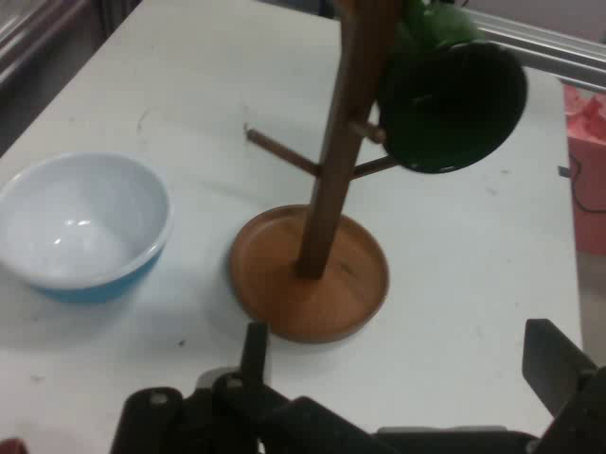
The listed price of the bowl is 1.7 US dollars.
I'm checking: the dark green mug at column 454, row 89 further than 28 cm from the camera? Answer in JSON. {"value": true}
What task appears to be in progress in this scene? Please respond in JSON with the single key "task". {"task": "placing a mug on or removing it from a mug tree"}
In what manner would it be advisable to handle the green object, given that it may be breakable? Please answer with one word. Gently
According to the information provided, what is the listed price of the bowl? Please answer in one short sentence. The listed price of the bowl is 1.7 US dollars.
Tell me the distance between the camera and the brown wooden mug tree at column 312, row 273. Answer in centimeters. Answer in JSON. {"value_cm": 51.6}
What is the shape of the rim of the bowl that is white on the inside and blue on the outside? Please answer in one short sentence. The rim of the bowl is round.
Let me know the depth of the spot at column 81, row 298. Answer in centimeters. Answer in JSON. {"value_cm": 44.2}
